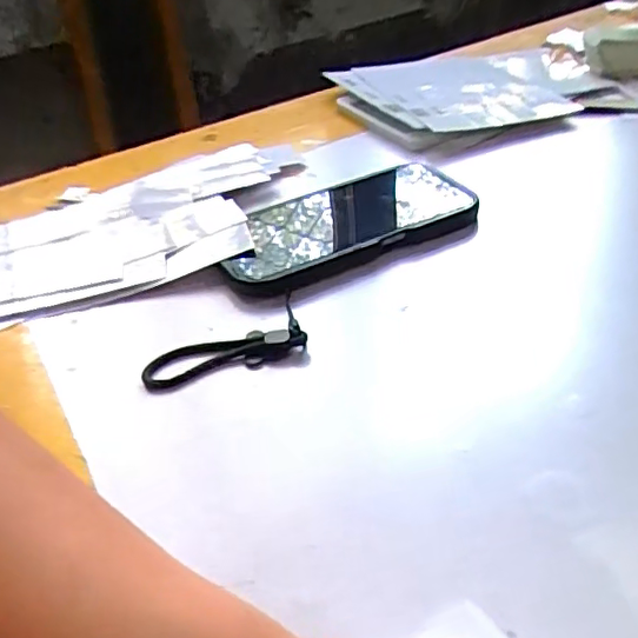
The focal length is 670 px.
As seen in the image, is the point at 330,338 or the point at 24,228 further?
the point at 24,228

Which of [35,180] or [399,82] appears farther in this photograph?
[399,82]

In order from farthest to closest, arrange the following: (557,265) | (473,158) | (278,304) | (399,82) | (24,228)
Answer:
1. (399,82)
2. (557,265)
3. (473,158)
4. (24,228)
5. (278,304)

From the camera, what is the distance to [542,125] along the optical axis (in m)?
0.52

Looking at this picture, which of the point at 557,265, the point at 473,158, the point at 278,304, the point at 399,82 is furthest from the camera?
the point at 399,82

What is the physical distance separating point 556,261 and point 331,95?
251mm

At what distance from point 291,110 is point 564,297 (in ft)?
0.95

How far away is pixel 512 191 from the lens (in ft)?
1.73

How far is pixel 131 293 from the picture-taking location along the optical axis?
397 millimetres

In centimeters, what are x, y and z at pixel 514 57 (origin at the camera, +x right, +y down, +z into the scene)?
(19.1, -25.6, 64.9)

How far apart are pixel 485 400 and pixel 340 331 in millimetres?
206

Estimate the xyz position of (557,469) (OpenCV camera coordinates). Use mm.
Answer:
(207, 131, 579)

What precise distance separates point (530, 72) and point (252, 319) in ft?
1.39

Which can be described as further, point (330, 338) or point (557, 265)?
point (557, 265)

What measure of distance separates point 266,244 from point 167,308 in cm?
8.5

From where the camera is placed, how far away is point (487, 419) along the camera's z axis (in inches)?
22.21

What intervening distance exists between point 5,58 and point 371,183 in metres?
1.16

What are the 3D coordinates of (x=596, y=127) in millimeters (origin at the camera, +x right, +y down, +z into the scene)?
(215, -148, 516)

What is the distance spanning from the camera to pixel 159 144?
0.57 m

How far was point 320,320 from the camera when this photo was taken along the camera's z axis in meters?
0.40

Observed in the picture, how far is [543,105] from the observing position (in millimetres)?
589

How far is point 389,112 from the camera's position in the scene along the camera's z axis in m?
0.56

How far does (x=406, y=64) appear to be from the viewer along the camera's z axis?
0.66m
